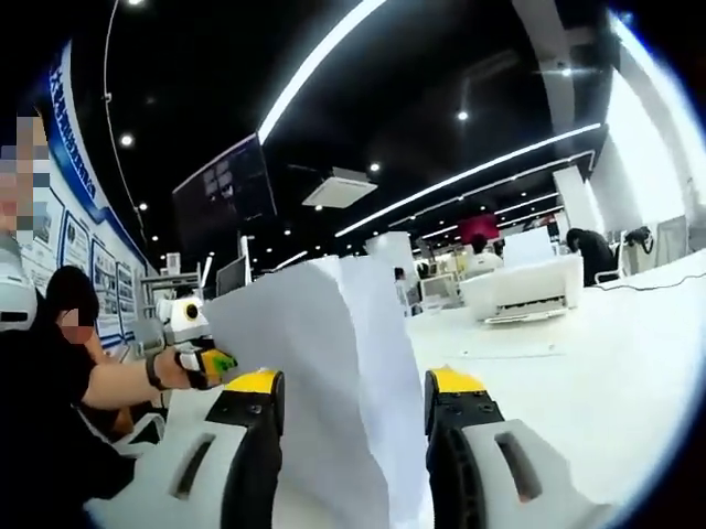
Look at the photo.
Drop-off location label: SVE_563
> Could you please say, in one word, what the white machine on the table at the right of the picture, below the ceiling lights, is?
Printer
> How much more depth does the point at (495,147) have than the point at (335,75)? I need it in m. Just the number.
1.31
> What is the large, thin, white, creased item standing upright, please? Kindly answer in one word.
Paper
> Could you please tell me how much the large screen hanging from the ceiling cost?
I'm sorry, but the photo doesn't show what the screen cost.
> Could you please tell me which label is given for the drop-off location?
The drop-off location label is SVE_563.
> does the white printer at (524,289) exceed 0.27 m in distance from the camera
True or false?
True
